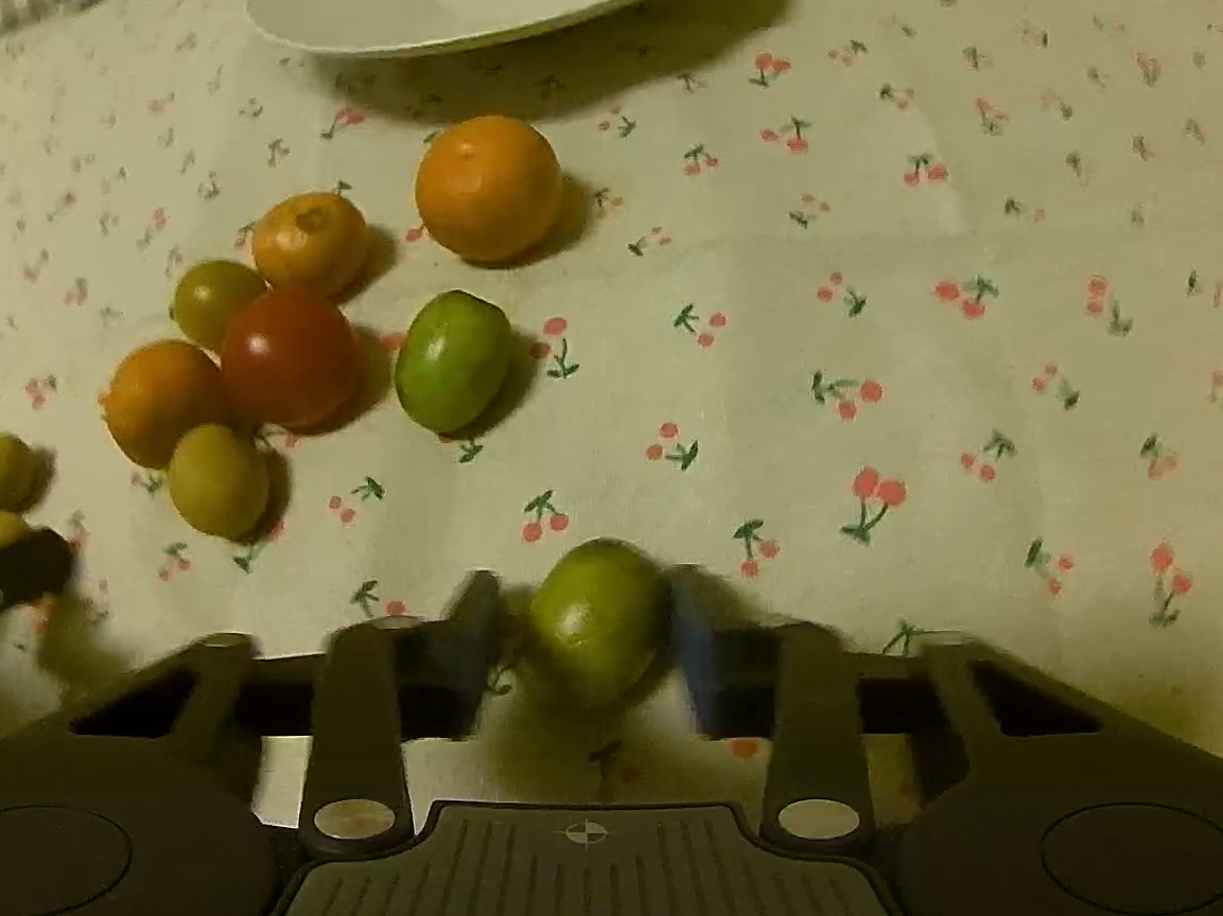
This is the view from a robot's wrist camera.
1. Set the gripper width for the green oval fruit located at (455, 356): how wide is it?
Around 2.7 centimetres.
2. Tell me how far into the scene the green oval fruit located at (455, 356) sits, measured from the camera.
Around 19.0 centimetres.
